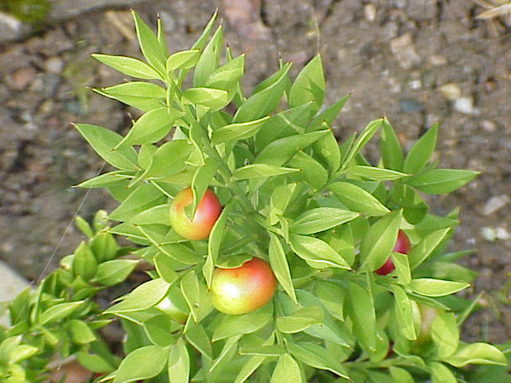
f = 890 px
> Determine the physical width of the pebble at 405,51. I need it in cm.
0.9 cm
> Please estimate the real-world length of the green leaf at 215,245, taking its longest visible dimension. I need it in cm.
1.6 cm
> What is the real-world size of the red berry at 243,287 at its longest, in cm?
1.4 cm
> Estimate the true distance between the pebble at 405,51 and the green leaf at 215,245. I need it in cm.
21.8 cm
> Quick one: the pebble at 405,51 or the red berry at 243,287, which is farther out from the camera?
the pebble
